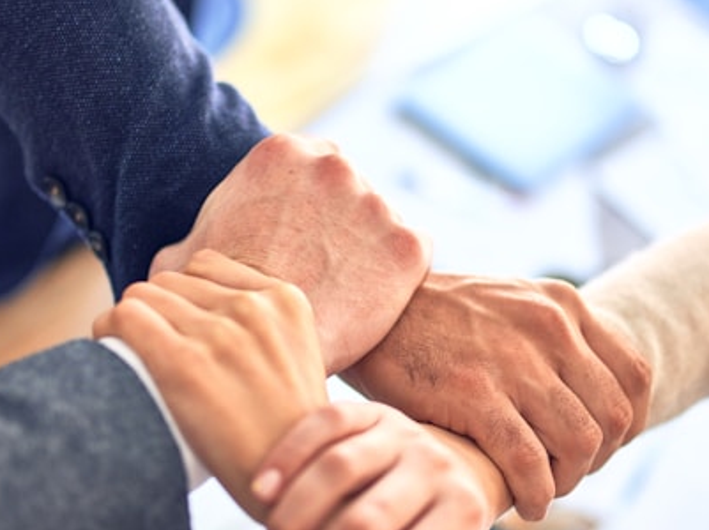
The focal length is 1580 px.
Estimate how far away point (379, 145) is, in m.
1.253
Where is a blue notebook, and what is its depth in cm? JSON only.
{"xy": [522, 101], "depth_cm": 131.2}
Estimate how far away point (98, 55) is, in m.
0.807
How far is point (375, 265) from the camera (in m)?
0.815
